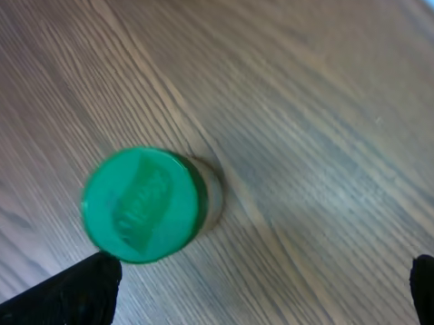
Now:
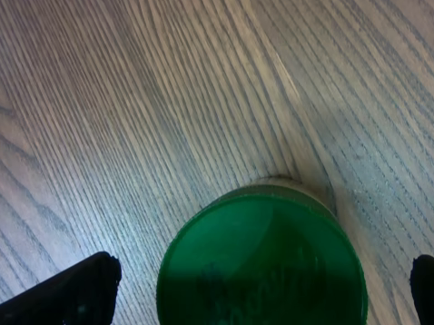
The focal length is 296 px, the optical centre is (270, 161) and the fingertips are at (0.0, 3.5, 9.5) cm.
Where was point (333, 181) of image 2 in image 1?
[217, 153]
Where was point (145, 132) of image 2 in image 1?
[83, 146]
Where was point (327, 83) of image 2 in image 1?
[203, 90]
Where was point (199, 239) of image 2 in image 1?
[102, 178]
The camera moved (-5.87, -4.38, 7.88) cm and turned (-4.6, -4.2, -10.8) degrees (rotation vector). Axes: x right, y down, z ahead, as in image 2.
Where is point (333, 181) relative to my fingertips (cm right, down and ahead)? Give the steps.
In image 1: (217, 153)
Lens distortion: small
Corrected for the turn = (217, 153) rotated by (4.6, 4.2, 10.8) degrees = (243, 122)
Parallax in x = 243 - 333 = -90 px
Pixels from centre = 243 - 270 = -27 px
Depth = (focal length * move right - pixels from centre * move ahead) / parallax = (296 * (-5.87) - (-27) * 7.88) / (-90) = (-1737.52 - (-212.76)) / (-90) = -1524.76 / (-90) = 16.9 cm
Right of the camera = (x - centre x) * depth / focal length = (333 - 270) * 16.9 / 296 = 3.6 cm
Down from the camera = (y - centre y) * depth / focal length = (181 - 161) * 16.9 / 296 = 1.1 cm
Offset = (right, down, depth) - fingertips = (3.6, 1.1, 16.9) - (0.0, 3.5, 9.5) = (3.6, -2.4, 7.4) cm
If I closed now, would that point be between the fingertips? no
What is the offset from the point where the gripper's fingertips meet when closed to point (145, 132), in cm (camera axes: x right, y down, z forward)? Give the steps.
In image 1: (83, 146)
Lens distortion: small
Corrected for the turn = (83, 146) rotated by (4.6, 4.2, 10.8) degrees = (118, 91)
Parallax in y = 91 - 132 = -41 px
Pixels from centre = 91 - 161 = -70 px
Depth = (focal length * move down - pixels from centre * move ahead) / parallax = (296 * (-4.38) - (-70) * 7.88) / (-41) = (-1296.48 - (-551.6)) / (-41) = -744.88 / (-41) = 18.2 cm
Right of the camera = (x - centre x) * depth / focal length = (145 - 270) * 18.2 / 296 = -7.7 cm
Down from the camera = (y - centre y) * depth / focal length = (132 - 161) * 18.2 / 296 = -1.8 cm
Offset = (right, down, depth) - fingertips = (-7.7, -1.8, 18.2) - (0.0, 3.5, 9.5) = (-7.7, -5.3, 8.7) cm
If I closed now, would that point be between the fingertips? no
